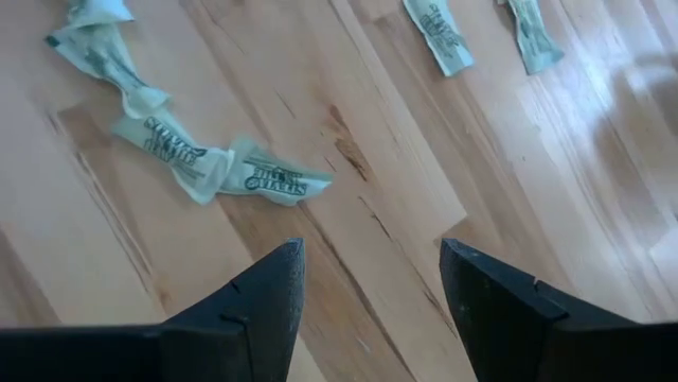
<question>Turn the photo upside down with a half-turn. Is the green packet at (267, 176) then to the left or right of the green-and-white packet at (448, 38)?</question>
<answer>right</answer>
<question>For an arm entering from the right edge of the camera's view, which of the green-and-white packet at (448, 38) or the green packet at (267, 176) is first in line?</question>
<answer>the green-and-white packet</answer>
